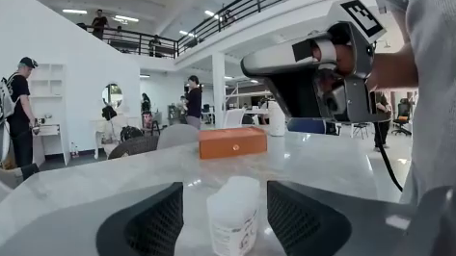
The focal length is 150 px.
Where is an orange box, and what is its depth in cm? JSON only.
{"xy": [227, 142], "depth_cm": 48.3}
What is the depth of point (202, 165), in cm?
43.2
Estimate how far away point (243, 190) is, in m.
0.156
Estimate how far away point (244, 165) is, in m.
0.418
